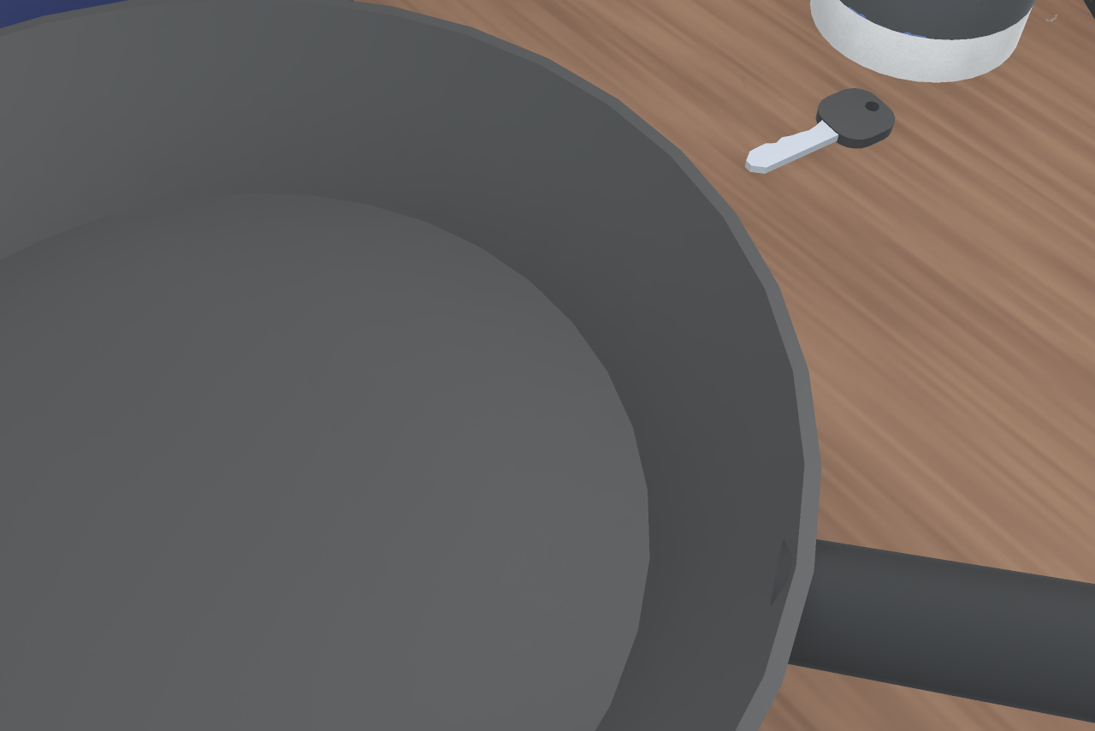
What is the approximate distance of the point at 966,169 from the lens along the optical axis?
1.054 feet

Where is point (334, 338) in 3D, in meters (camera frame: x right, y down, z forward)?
(-0.050, -0.006, 0.279)

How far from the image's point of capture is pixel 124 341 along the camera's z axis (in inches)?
10.93

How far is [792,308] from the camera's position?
292 millimetres

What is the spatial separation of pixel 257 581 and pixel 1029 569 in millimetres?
159

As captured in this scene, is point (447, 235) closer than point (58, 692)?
No

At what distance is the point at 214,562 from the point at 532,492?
6.7cm

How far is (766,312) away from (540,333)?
0.064 m

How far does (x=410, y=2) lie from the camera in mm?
360

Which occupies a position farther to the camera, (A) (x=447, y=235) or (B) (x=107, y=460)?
(A) (x=447, y=235)

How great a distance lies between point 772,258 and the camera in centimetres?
30.1

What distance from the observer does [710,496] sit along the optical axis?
0.770ft

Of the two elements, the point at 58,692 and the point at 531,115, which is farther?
the point at 531,115

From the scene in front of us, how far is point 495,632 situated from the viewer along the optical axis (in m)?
0.236

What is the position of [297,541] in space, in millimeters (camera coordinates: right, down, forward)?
(-52, 36, 248)

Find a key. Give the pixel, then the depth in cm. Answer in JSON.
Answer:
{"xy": [835, 123], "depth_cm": 32.6}

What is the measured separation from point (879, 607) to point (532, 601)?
0.073 m

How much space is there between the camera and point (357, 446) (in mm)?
262
